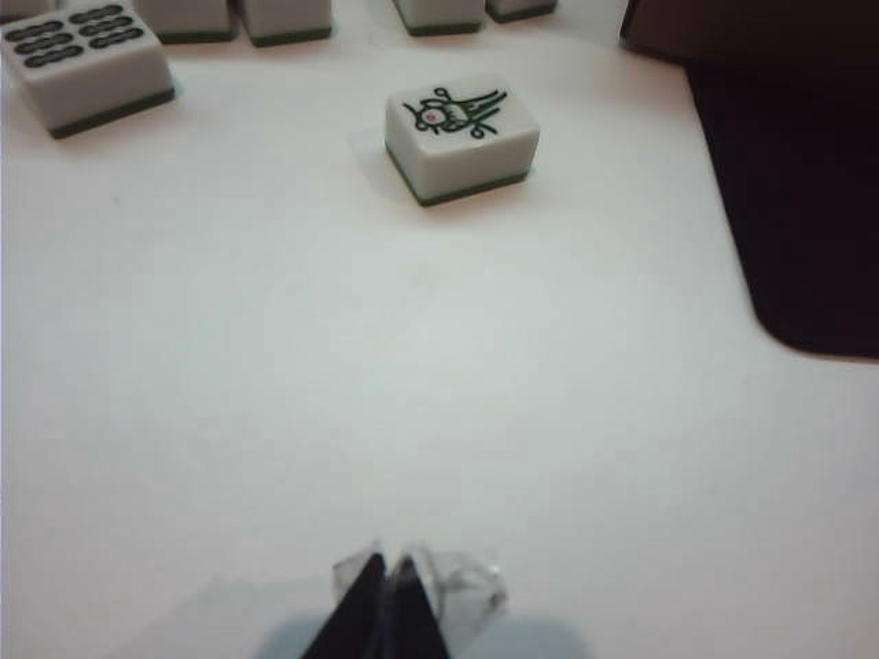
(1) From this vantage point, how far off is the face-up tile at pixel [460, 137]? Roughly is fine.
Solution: 20cm.
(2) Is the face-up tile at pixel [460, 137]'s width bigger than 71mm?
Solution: No.
